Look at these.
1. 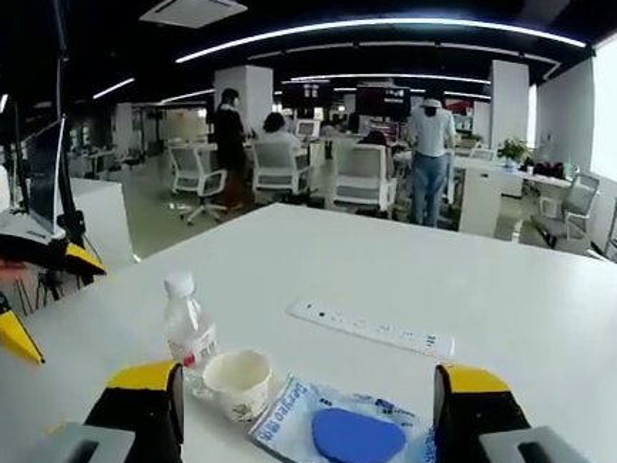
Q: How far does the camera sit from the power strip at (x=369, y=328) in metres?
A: 0.48
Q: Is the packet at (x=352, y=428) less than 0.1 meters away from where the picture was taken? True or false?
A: false
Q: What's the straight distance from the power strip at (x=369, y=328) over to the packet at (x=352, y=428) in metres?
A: 0.21
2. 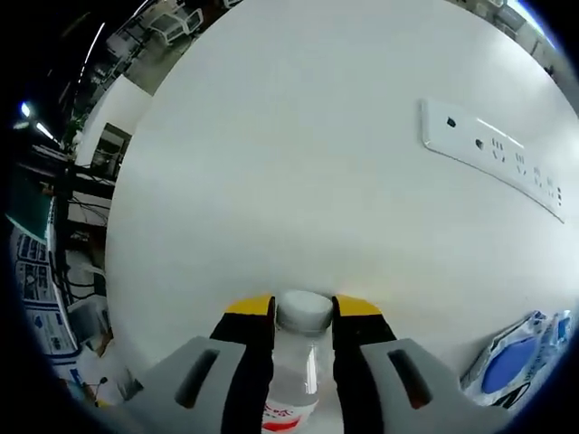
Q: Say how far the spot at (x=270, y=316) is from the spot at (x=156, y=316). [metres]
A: 0.19
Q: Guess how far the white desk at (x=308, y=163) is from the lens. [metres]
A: 0.14
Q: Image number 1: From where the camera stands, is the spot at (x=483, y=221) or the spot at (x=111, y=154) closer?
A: spot at (x=483, y=221)
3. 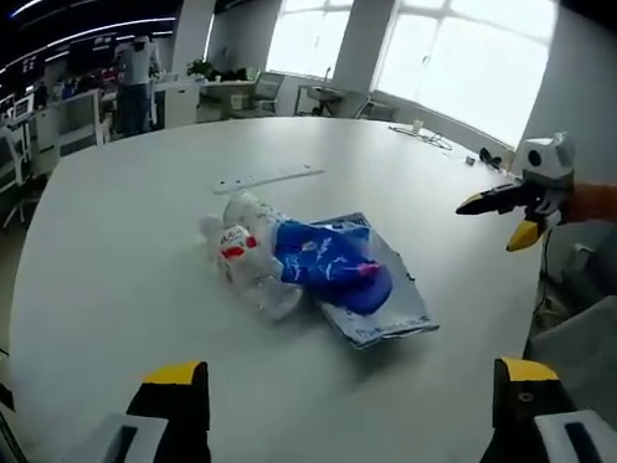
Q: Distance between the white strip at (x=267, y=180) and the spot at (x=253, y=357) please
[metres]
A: 0.40
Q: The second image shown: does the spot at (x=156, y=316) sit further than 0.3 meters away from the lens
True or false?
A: false
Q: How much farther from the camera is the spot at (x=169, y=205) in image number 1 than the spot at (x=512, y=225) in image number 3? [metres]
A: 3.23
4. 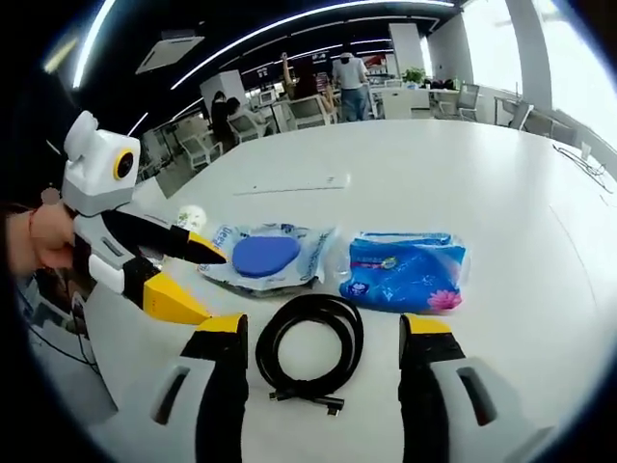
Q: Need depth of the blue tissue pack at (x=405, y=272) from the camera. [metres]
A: 0.19
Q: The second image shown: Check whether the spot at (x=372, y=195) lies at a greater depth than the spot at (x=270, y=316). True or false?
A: true
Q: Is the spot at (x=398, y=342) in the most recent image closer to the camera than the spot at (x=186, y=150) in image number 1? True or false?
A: true
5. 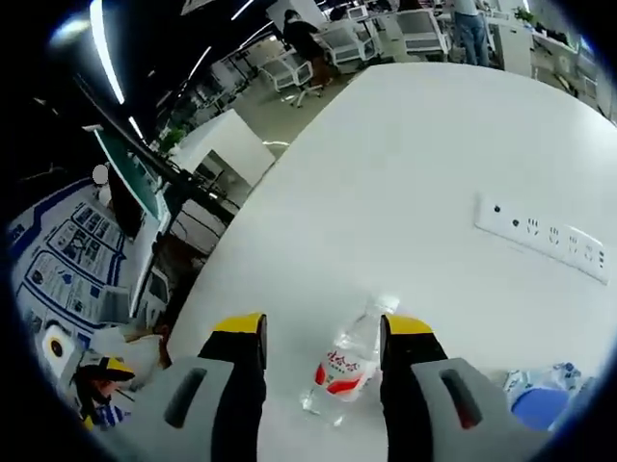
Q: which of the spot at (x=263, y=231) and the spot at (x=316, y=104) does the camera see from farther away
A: spot at (x=316, y=104)
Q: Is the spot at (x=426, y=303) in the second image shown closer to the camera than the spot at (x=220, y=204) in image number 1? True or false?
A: true
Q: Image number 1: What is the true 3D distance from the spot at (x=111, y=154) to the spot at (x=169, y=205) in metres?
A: 2.02
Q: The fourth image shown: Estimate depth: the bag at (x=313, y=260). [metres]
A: 0.23
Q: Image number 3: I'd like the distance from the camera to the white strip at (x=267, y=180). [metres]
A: 0.56
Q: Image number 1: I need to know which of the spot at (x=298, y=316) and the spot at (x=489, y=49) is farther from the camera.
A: spot at (x=489, y=49)
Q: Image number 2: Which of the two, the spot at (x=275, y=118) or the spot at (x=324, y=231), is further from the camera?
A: spot at (x=275, y=118)
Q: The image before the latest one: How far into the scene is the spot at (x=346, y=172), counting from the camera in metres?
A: 0.44
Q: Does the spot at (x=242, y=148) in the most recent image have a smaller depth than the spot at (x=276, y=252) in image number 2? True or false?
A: false
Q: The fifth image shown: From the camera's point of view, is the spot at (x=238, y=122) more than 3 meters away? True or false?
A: false
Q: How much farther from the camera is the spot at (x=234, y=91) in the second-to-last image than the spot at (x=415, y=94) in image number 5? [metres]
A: 4.01
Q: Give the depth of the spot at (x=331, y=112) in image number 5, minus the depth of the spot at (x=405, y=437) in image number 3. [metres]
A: 0.33
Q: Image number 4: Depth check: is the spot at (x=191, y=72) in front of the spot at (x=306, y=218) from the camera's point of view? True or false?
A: false
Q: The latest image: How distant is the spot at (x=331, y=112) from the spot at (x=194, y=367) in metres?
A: 0.59
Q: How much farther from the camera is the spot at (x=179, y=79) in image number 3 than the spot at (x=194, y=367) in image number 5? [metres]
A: 3.17
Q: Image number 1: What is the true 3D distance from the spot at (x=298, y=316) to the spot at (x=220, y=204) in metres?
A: 3.25
